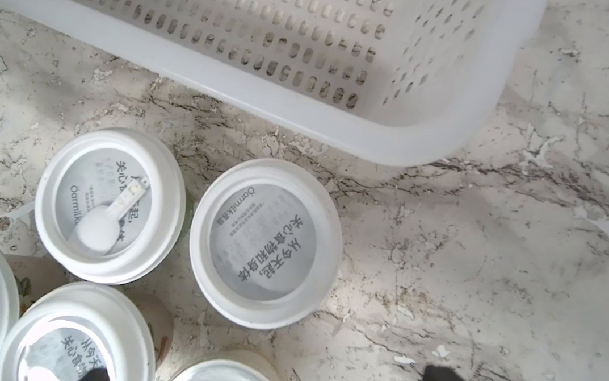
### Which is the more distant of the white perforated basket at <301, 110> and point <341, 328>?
The farther one is point <341, 328>.

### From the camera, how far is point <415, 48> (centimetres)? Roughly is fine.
Point <415, 48> sits about 22 centimetres away.

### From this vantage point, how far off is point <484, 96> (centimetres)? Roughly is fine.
It's 15 centimetres away.

